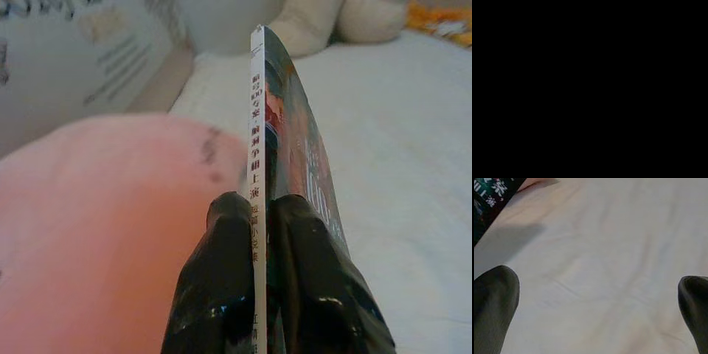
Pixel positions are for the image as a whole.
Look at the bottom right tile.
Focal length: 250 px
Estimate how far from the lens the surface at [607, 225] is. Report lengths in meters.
0.396 meters
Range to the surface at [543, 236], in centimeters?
36.2 centimeters
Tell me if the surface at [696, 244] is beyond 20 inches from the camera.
Nope
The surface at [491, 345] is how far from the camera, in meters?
0.075 meters
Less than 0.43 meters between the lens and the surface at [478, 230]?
Yep
